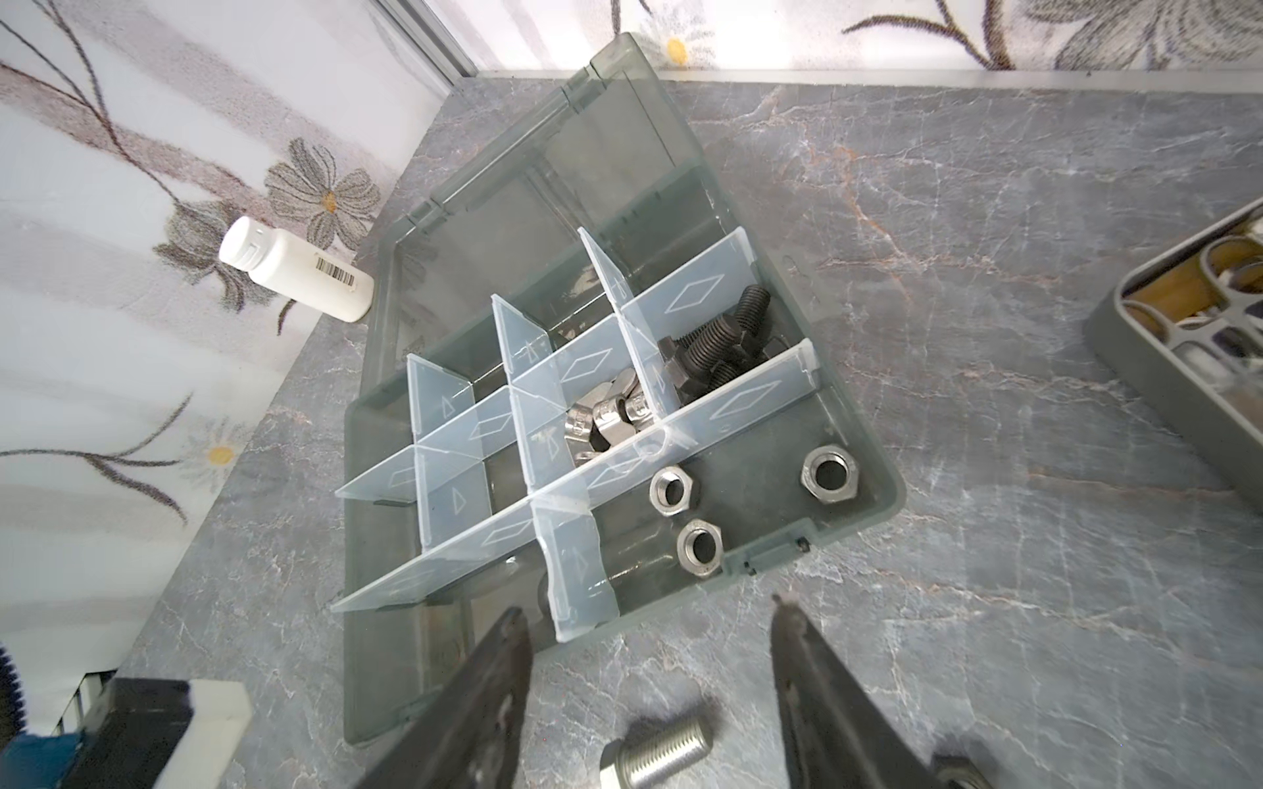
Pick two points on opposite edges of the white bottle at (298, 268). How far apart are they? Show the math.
True span ~ 4.9 cm
Edges: (284, 296), (311, 243)
Span in the image = sqrt((311 - 284)**2 + (296 - 243)**2) = 59 px
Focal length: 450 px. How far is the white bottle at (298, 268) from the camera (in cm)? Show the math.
Depth = focal length * true span / span in the image = 450 * 4.9 / 59 = 37.4 cm
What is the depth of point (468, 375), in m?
0.330
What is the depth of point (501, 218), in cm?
38.8
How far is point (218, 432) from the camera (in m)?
0.484
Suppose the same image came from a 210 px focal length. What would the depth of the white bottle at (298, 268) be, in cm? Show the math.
Depth = focal length * true span / span in the image = 210 * 4.9 / 59 = 17.4 cm
